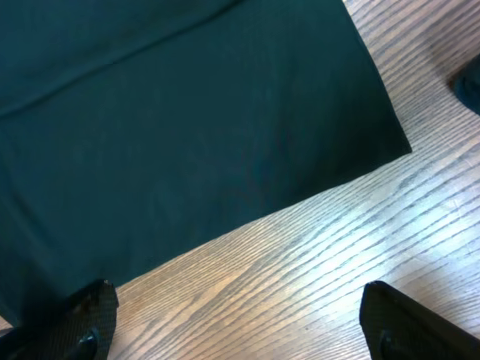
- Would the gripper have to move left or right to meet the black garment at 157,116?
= left
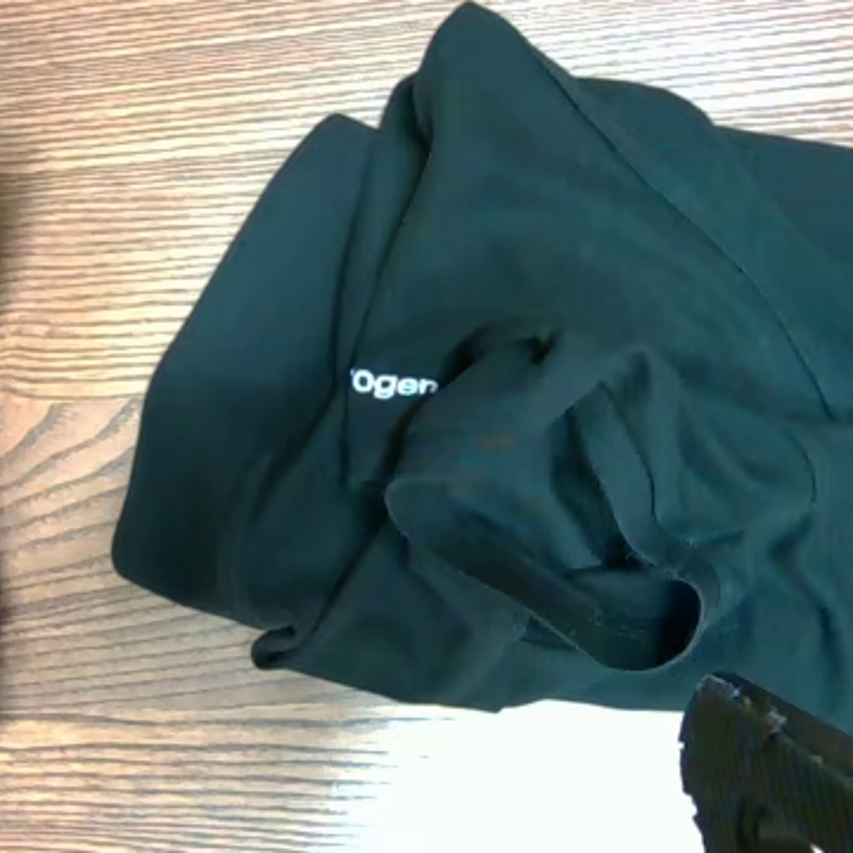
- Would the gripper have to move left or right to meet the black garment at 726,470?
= right
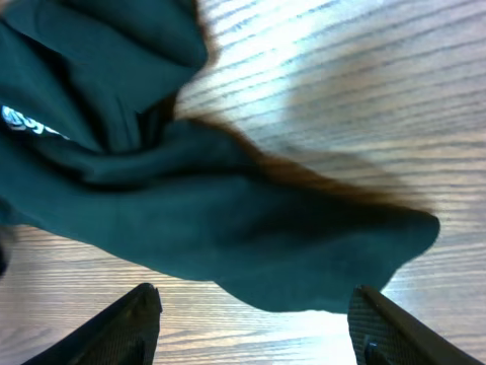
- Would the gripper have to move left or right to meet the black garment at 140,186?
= left
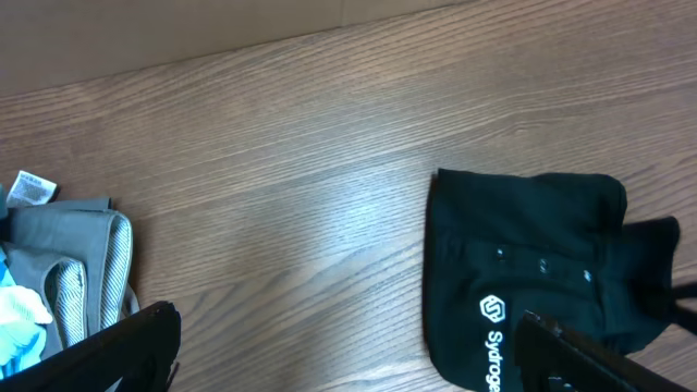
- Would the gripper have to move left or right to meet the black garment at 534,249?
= right
